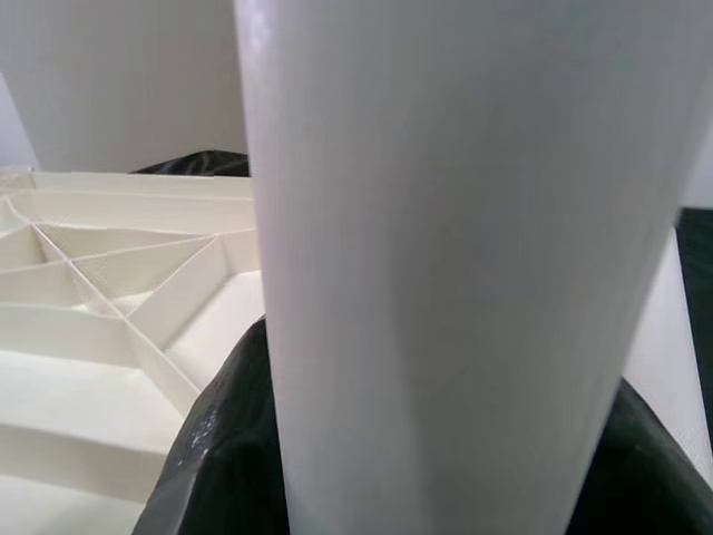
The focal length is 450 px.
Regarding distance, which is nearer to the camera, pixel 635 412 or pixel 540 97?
pixel 540 97

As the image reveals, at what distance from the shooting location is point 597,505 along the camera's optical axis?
0.06 meters

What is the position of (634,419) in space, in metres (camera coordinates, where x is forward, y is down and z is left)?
(0.062, 0.022, -0.039)

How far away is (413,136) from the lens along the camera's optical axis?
44 mm

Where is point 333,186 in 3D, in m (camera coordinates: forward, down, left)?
(0.049, -0.008, 0.003)

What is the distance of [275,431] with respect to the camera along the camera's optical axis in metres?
0.06

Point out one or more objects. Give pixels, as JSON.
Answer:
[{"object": "leg", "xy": [447, 256]}]

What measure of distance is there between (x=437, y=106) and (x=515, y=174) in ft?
0.03

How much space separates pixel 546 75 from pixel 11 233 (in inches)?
12.58

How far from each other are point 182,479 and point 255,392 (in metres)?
0.01

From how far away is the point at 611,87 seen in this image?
0.142ft

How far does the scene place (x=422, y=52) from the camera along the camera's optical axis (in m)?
0.04

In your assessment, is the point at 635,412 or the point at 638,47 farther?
the point at 635,412

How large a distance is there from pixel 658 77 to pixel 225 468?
0.07 m

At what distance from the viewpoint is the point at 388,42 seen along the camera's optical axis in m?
0.04

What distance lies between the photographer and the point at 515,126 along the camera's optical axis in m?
0.04

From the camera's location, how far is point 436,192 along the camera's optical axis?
0.148 ft
